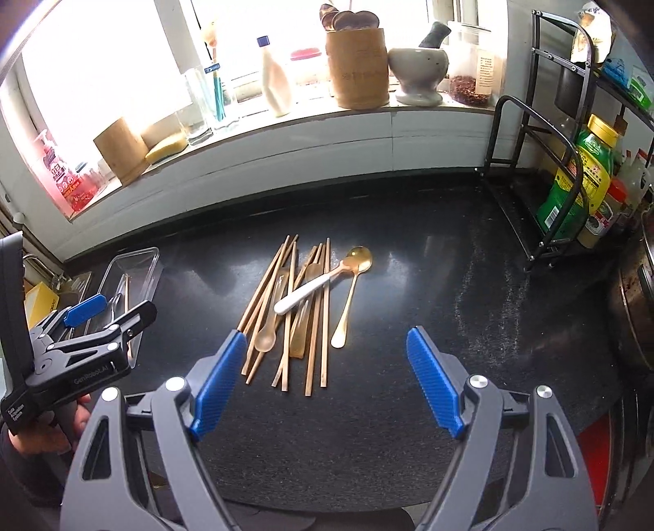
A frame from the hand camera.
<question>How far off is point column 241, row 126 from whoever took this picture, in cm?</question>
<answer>38.1</answer>
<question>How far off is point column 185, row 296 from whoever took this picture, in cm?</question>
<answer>41.1</answer>
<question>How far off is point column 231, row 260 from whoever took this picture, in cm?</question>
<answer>43.8</answer>
